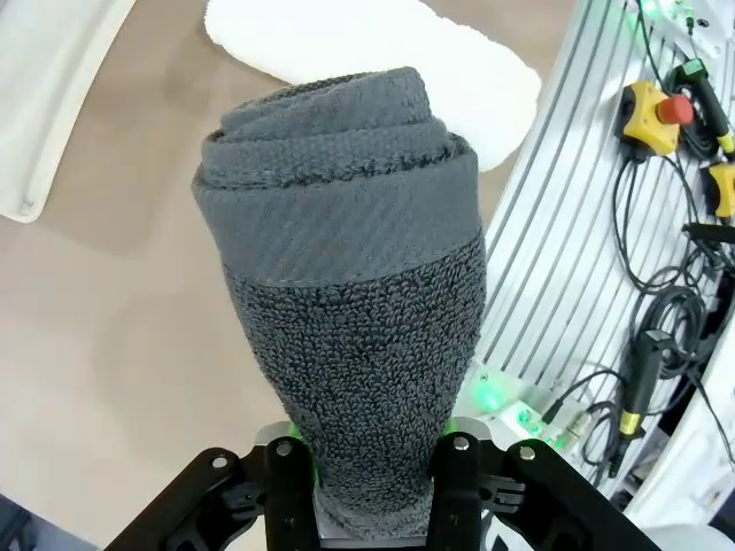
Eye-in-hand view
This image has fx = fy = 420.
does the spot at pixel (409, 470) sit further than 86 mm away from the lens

Yes.

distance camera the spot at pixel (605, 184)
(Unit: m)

0.477 m.

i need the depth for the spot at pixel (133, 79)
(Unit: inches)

9.5 in.

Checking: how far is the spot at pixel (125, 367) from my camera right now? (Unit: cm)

28.0 cm.

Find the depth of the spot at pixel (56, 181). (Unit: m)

0.245 m.

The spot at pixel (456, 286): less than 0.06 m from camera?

No.

